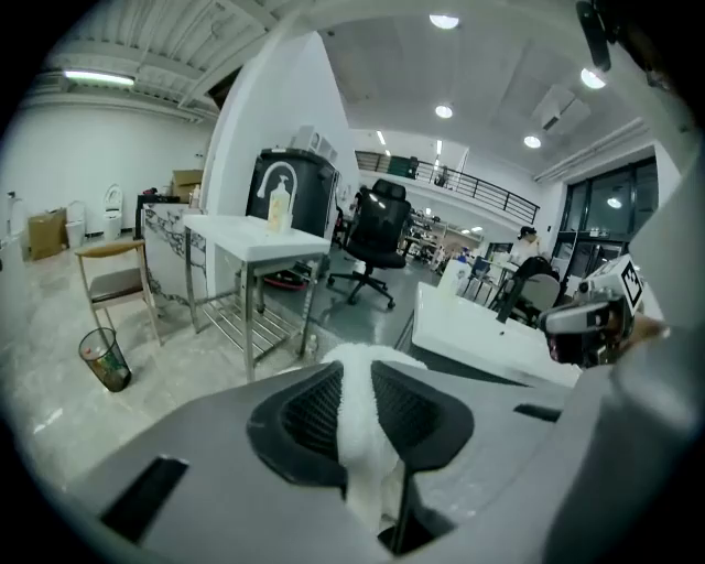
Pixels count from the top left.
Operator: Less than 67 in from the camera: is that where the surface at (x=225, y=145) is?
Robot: yep
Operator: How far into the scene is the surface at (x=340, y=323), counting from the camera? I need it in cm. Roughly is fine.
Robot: 107 cm
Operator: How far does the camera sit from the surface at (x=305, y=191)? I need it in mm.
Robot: 1057 mm
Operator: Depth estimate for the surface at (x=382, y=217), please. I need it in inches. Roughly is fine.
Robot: 64 in
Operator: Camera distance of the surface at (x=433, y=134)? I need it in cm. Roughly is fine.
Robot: 474 cm
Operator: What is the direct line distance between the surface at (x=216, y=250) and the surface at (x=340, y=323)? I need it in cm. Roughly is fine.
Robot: 106 cm
